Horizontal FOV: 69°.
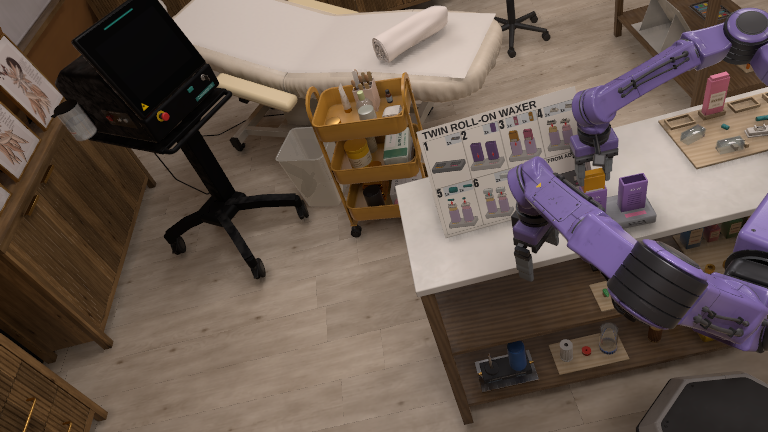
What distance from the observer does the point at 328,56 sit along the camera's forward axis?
289.8 centimetres

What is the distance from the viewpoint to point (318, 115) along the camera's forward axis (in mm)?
2409

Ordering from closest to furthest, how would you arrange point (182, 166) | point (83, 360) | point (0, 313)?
1. point (0, 313)
2. point (83, 360)
3. point (182, 166)

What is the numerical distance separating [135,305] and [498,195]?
2.146 m

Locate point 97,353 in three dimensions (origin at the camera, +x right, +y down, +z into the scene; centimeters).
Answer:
(-138.3, 66.4, 270.1)

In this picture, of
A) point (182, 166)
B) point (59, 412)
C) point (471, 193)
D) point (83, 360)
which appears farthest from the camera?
point (182, 166)

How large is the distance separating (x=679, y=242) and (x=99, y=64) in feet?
6.835

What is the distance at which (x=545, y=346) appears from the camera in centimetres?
200.7

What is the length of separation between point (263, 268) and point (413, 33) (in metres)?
1.349

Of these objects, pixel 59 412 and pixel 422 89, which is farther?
pixel 422 89

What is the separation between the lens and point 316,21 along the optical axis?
3.183 metres

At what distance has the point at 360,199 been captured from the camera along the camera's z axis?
281.6 centimetres

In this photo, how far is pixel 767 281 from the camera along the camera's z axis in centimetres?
86.7

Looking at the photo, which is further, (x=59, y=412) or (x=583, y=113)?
(x=59, y=412)

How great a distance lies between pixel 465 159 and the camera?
4.848 ft

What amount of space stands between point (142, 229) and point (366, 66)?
1654 millimetres

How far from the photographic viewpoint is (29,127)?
2.822 m

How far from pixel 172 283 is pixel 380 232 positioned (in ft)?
3.675

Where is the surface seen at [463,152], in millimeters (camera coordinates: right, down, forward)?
(209, -167, 1473)

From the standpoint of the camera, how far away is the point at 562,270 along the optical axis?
1.792m

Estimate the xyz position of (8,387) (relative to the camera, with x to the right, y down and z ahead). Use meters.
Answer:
(-1.324, 0.605, 1.972)

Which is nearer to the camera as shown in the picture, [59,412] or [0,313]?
[59,412]

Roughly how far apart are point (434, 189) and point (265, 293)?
146.4cm
